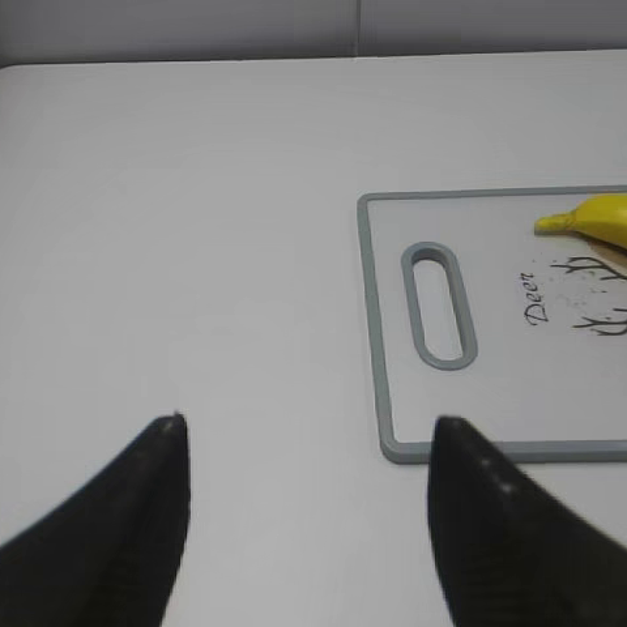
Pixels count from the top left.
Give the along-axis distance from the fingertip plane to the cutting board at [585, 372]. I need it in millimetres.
259 mm.
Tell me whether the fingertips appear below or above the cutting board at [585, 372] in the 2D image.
Below.
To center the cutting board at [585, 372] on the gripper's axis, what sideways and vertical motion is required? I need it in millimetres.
Right 175 mm / down 114 mm.
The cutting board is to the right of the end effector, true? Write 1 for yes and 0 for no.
1
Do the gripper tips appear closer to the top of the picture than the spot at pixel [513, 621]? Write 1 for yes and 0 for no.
1.
